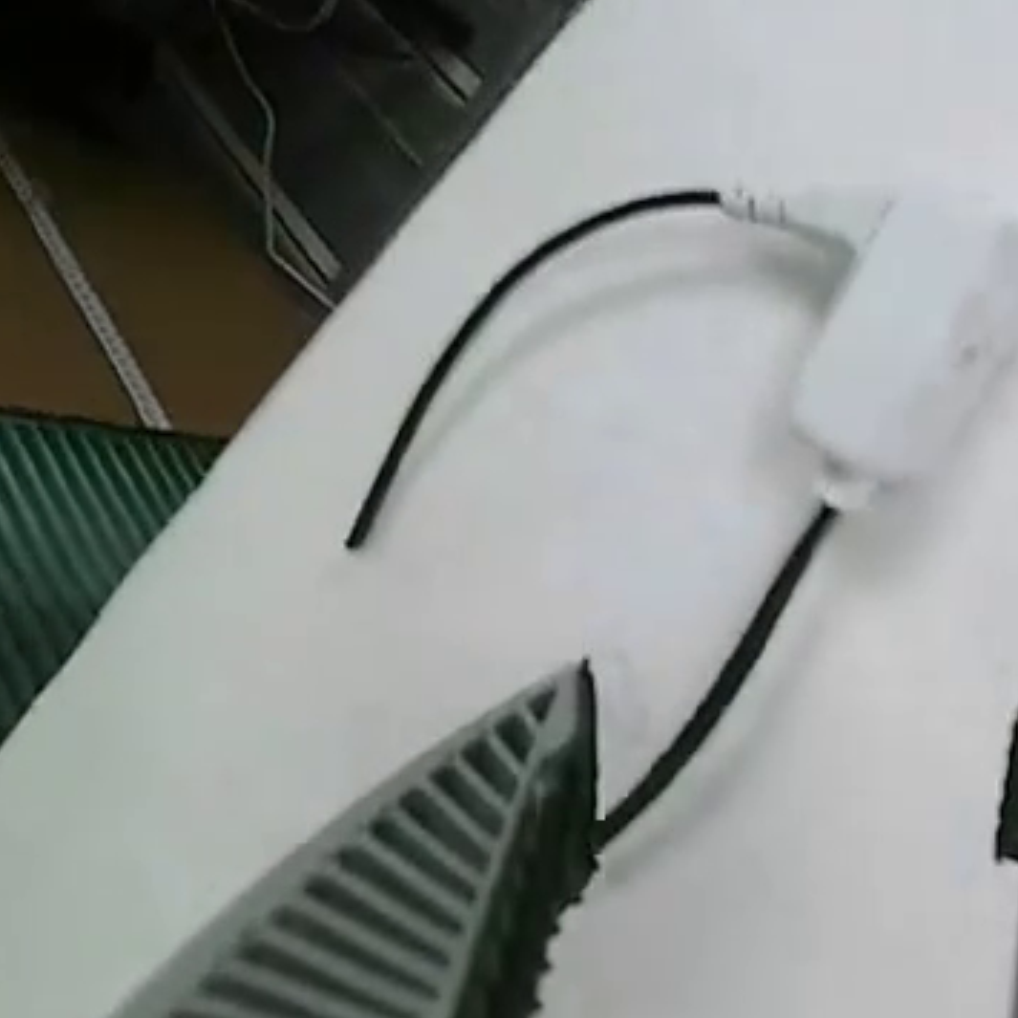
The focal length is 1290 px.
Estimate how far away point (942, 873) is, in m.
0.22
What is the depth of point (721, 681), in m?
0.24
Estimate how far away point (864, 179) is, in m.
0.25
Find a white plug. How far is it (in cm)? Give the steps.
Position in the image: (944, 296)
Endpoints: (893, 485), (948, 212)
Apparent span = √((948 - 893)² + (485 - 212)²) = 278 px
Physical span ≈ 4.7 cm
Depth = focal length × physical span / apparent span = 1290 × 4.7 / 278 = 21.8 cm
